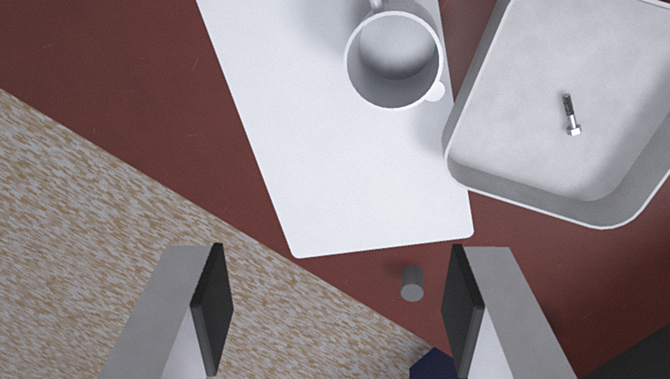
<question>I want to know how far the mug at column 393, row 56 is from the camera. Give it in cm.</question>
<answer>46.4 cm.</answer>
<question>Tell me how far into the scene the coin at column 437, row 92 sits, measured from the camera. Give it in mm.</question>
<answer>476 mm.</answer>
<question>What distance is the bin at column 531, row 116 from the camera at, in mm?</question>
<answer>471 mm.</answer>
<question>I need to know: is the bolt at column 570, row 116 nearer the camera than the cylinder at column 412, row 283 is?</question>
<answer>Yes.</answer>
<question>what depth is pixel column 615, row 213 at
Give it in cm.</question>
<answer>46.9 cm.</answer>
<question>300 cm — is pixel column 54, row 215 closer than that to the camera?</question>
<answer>Yes.</answer>
